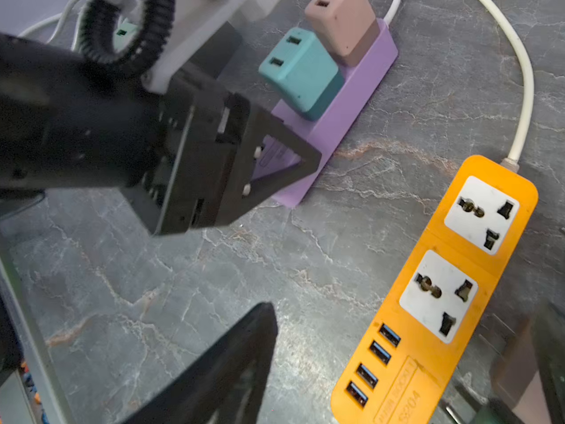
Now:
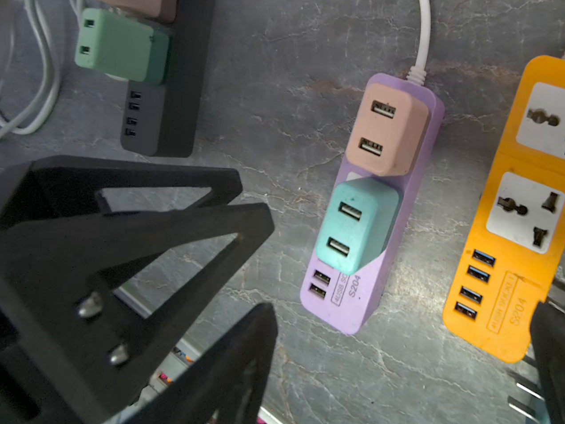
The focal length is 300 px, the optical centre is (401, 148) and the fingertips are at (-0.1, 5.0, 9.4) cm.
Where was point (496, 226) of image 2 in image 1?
[408, 302]
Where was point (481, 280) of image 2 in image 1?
[381, 360]
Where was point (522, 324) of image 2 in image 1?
[410, 423]
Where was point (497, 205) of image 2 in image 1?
[414, 281]
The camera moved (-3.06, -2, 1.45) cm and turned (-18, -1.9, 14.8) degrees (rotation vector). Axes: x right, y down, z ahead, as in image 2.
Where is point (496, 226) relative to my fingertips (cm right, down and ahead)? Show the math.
Match in image 1: (408, 302)
Lens distortion: small
Without the rotation = (408, 302) rotated by (18, 1.9, -14.8) degrees = (441, 190)
Disparity in x = 441 − 496 = -55 px
Pixels from centre = 441 − 401 = 40 px
Depth = (focal length × move right − pixels from centre × move ahead) ÷ disparity = (300 × (-3.06) − 40 × 1.45) ÷ (-55) = (-918 − 58) ÷ (-55) = -976 ÷ (-55) = 17.7 cm
Right of the camera ≈ 5.6 cm
Down from the camera ≈ 4.3 cm
Offset = (right, down, depth) − fingertips = (5.6, 4.3, 17.7) − (-0.1, 5.0, 9.4) = (5.7, -0.7, 8.3) cm
Between the fingers? no
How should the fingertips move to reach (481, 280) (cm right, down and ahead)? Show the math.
Match in image 1: (381, 360)
Lens distortion: small
Without the rotation = (381, 360) rotated by (18, 1.9, -14.8) degrees = (429, 239)
Disparity in x = 429 − 481 = -52 px
Pixels from centre = 429 − 401 = 28 px
Depth = (focal length × move right − pixels from centre × move ahead) ÷ disparity = (300 × (-3.06) − 28 × 1.45) ÷ (-52) = (-918 − 40.6) ÷ (-52) = -958.6 ÷ (-52) = 18.4 cm
Right of the camera ≈ 4.9 cm
Down from the camera ≈ 7.5 cm
Offset = (right, down, depth) − fingertips = (4.9, 7.5, 18.4) − (-0.1, 5.0, 9.4) = (5.0, 2.5, 9.0) cm
Between the fingers? no
